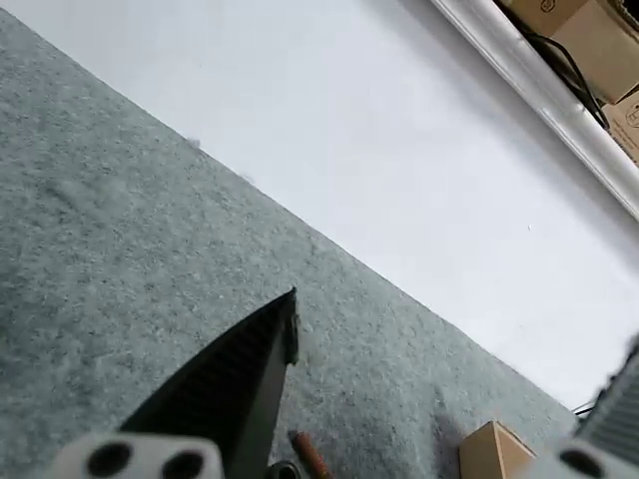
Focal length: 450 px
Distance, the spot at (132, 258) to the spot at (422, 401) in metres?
0.277
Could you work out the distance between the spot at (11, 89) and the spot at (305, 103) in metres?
0.233
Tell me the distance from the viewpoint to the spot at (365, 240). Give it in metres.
0.511
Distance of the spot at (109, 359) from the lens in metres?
0.223
